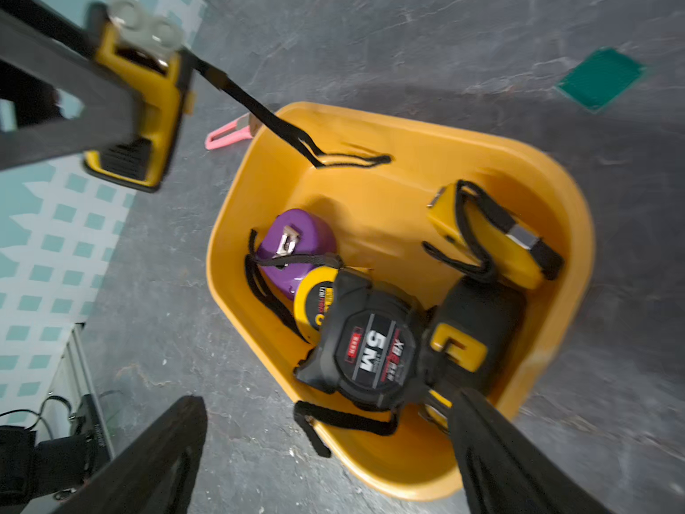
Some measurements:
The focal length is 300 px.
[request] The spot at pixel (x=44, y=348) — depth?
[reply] Roughly 60.5 centimeters
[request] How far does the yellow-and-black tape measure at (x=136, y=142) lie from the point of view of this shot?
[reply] Roughly 11.5 centimeters
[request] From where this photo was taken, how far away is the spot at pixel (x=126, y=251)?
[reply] Roughly 55.0 centimeters
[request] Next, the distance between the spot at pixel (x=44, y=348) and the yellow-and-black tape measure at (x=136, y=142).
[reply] Roughly 77.0 centimeters
